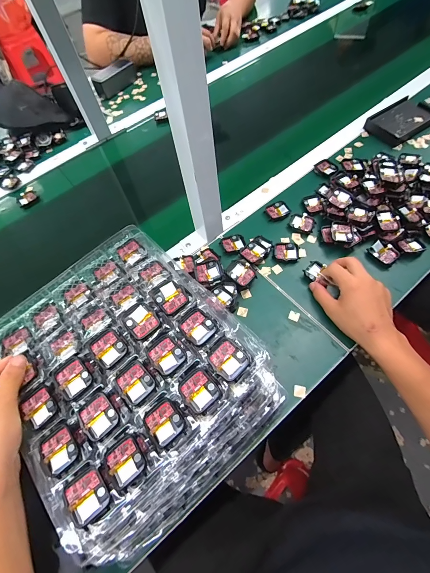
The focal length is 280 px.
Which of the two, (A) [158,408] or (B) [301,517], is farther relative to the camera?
(B) [301,517]

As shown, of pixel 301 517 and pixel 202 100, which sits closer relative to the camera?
pixel 202 100

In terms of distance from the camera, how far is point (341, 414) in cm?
59.3

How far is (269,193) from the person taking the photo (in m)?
0.583

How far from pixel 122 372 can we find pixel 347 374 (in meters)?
0.497

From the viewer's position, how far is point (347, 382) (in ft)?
1.997

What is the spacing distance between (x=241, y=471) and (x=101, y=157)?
1.074m

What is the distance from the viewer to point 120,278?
0.403 meters

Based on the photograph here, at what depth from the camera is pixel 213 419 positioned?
307mm

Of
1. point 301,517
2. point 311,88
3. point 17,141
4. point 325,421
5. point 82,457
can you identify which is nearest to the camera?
point 82,457

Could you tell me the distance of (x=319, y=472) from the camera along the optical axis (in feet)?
1.826

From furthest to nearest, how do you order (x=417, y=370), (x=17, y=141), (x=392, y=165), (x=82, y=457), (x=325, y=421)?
1. (x=17, y=141)
2. (x=325, y=421)
3. (x=392, y=165)
4. (x=417, y=370)
5. (x=82, y=457)

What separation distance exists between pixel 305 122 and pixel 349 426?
713 millimetres

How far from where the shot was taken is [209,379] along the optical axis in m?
0.319

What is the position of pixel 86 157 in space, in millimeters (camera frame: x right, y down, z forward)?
(-331, -333, 732)

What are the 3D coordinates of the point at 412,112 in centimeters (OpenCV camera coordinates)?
(44.7, -39.4, 64.3)

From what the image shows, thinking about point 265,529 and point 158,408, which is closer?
point 158,408

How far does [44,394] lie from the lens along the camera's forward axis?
0.328m

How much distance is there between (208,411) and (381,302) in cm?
28.5

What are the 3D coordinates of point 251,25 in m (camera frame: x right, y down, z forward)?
(0.120, -0.863, 0.937)

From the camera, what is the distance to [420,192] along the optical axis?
52.7cm

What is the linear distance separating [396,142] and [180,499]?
2.534ft

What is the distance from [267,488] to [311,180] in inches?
37.45
